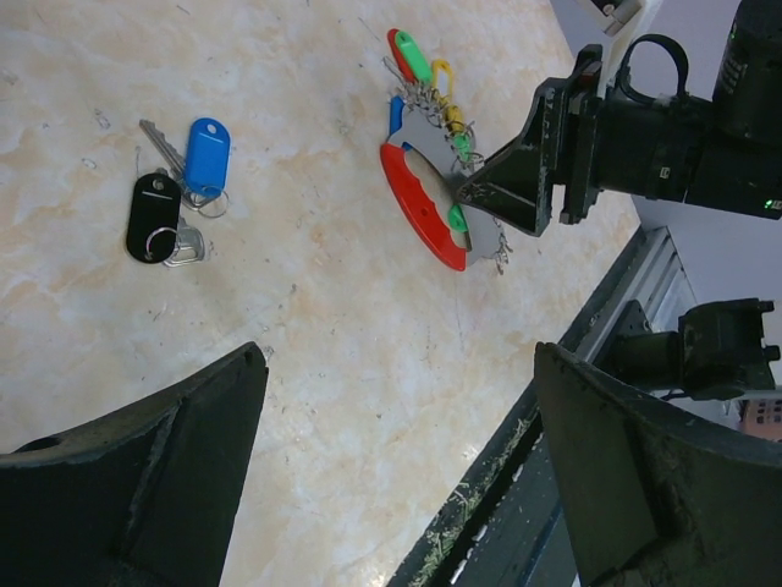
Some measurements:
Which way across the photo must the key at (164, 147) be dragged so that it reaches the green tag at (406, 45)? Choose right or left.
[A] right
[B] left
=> [A] right
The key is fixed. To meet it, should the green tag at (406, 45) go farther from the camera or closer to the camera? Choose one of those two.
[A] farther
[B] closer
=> [B] closer
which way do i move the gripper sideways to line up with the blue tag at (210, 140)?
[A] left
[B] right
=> [A] left
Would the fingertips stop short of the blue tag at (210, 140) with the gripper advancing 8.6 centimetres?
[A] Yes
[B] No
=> [A] Yes
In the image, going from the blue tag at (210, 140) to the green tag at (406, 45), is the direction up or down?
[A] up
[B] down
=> [A] up
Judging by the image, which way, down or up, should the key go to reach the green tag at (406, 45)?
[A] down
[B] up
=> [B] up
